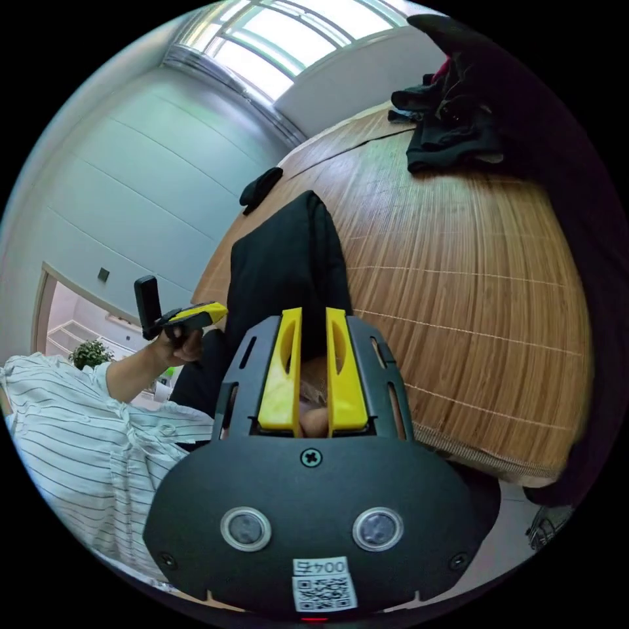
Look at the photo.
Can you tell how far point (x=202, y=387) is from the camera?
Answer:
approx. 46.4 cm
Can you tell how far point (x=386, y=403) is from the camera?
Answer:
approx. 6.6 cm
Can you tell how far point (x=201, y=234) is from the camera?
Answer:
approx. 159.6 cm
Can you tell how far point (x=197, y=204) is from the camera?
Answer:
approx. 146.5 cm
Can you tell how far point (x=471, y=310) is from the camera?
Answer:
approx. 16.2 cm
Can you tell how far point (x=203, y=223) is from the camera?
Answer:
approx. 157.6 cm
